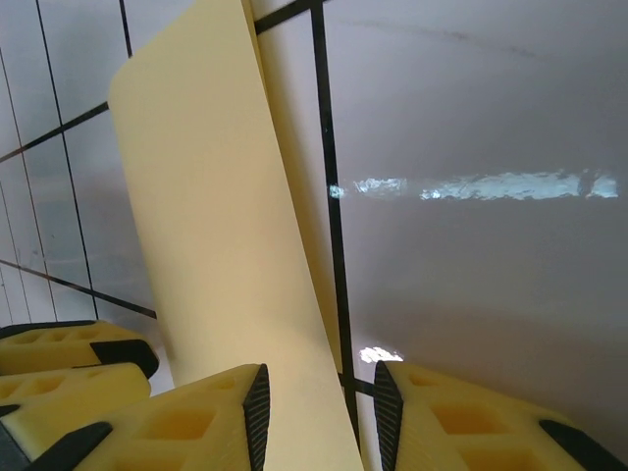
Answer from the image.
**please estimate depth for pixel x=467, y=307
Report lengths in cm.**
8.1 centimeters

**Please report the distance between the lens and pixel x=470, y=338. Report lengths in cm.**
8.2 centimeters

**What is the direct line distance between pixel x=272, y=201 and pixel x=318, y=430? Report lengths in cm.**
7.2 centimeters

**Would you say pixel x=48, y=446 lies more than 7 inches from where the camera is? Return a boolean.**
false

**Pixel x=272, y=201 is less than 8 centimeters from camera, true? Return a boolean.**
false

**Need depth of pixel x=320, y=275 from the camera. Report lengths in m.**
0.108 meters

